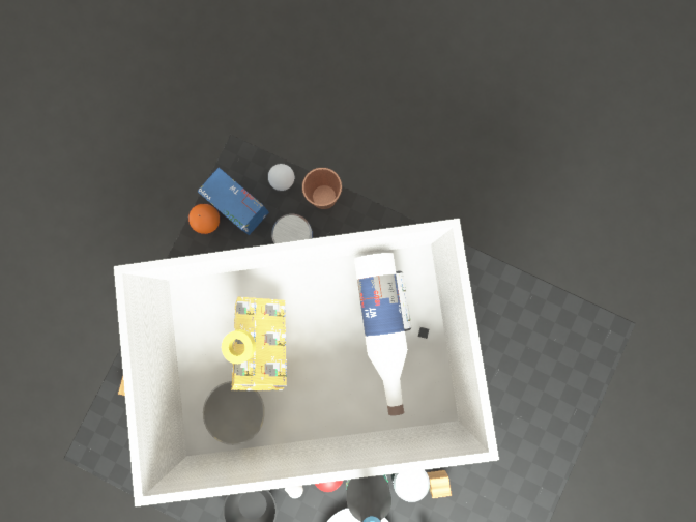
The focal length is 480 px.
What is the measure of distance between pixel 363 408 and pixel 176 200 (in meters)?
1.173

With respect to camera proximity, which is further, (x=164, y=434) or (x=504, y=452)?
(x=504, y=452)

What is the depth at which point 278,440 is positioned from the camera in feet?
3.253

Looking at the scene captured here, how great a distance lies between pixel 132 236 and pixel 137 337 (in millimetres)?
1063

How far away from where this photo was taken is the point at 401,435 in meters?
0.941

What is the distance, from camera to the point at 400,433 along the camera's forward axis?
37.65 inches

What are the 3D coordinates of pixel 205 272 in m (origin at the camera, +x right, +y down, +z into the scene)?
(-0.298, 0.025, 0.981)

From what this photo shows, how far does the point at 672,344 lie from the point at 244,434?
156.6 centimetres

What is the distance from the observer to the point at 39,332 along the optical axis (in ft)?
5.696

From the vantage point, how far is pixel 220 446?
99.0 cm

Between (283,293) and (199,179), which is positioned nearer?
(283,293)

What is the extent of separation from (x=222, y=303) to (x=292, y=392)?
0.241 m

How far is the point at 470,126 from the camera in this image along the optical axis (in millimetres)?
1812

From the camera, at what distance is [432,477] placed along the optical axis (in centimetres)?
95.4

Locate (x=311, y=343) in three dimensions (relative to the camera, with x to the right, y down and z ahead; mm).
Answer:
(-79, 176, 1011)

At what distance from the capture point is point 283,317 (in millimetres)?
966

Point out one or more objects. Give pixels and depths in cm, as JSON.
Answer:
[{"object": "block", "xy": [439, 484], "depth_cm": 95.0}, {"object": "bowl", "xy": [233, 414], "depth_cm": 99.3}, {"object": "bottle", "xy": [383, 322], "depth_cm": 88.0}, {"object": "can", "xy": [291, 229], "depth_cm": 100.3}]
